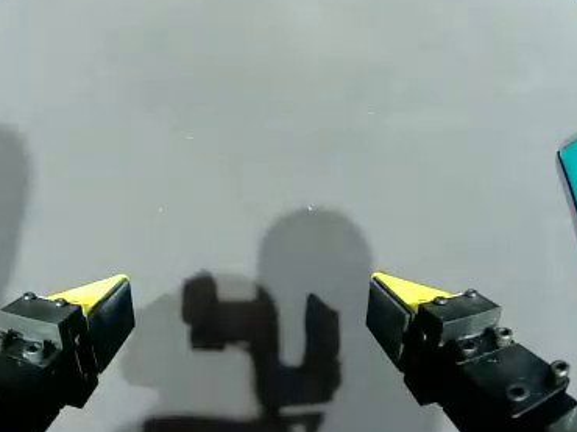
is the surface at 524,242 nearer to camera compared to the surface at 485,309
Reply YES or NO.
NO.
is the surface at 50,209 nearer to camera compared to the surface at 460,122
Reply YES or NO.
YES.
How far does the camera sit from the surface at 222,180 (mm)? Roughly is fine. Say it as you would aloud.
Two hundred sixteen millimetres.
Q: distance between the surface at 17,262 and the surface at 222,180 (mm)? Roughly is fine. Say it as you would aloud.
One hundred seventy-four millimetres.
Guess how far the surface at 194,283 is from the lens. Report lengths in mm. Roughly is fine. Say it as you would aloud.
Two hundred one millimetres.
